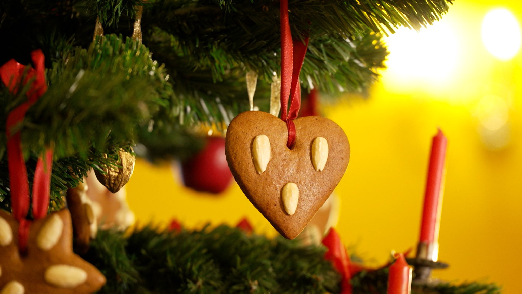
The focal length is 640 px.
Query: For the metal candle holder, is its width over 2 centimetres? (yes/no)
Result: Yes.
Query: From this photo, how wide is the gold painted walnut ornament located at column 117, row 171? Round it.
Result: 3 centimetres.
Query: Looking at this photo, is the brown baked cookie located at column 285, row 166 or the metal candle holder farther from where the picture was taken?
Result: The metal candle holder.
